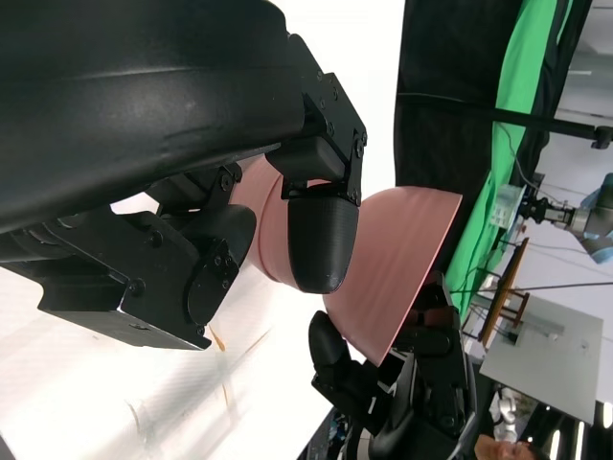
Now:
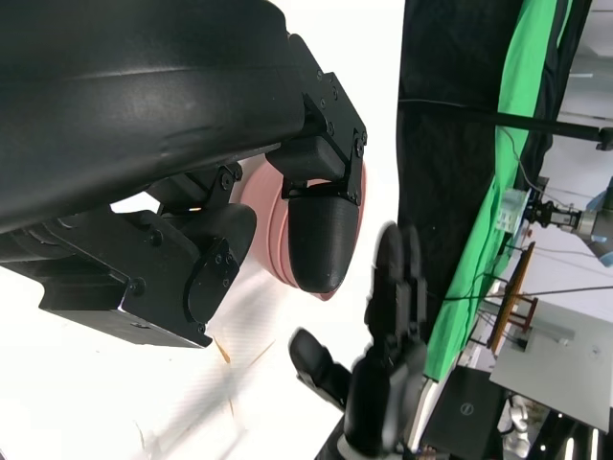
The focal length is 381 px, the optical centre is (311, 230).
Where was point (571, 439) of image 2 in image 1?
[557, 431]
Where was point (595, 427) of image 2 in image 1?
[581, 420]
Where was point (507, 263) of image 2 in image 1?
[500, 258]
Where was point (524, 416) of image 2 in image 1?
[512, 408]
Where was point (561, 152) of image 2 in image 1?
[557, 149]
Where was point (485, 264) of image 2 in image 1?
[478, 258]
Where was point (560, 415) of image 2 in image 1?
[548, 408]
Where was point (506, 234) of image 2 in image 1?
[500, 229]
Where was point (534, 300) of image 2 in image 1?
[526, 295]
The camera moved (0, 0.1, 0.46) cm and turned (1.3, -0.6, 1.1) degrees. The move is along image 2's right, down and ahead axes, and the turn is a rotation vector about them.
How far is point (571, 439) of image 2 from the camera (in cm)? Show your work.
Same point in image 1: (557, 431)
Lens distortion: small
Without the rotation = (557, 431) rotated by (-1.3, 0.6, -1.1) degrees = (570, 439)
Shift in x = 570 - 571 = -1 px, too small to triangulate
Estimated depth ≈ 138.9 cm
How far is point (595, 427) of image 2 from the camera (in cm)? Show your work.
Same point in image 1: (581, 420)
Lens distortion: small
Without the rotation = (581, 420) rotated by (-1.3, 0.6, -1.1) degrees = (594, 427)
Shift in x = 594 - 595 = -1 px, too small to triangulate
Estimated depth ≈ 124.8 cm
